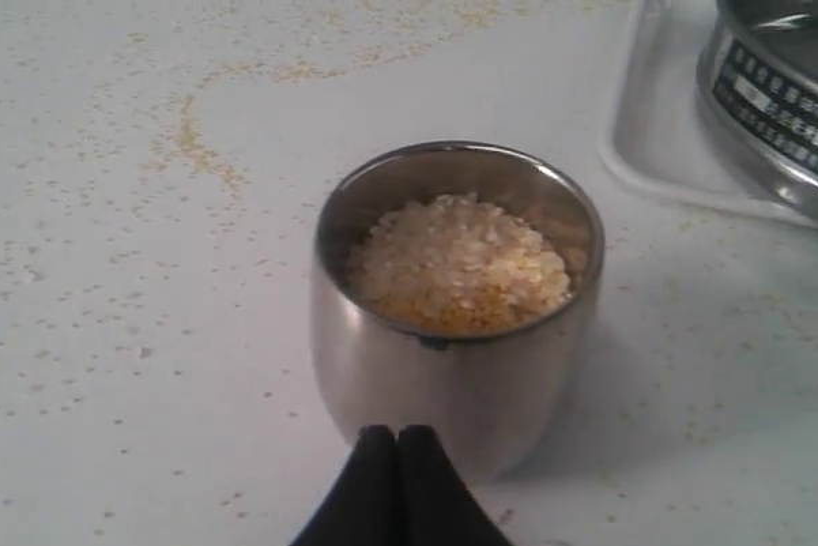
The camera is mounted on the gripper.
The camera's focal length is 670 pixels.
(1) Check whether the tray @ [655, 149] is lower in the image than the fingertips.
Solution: No
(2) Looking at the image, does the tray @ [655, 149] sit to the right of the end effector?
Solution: Yes
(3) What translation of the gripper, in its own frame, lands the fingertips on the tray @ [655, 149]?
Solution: Right: 11.7 cm; up: 2.9 cm; forward: 20.1 cm
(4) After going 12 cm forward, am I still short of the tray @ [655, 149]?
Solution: Yes
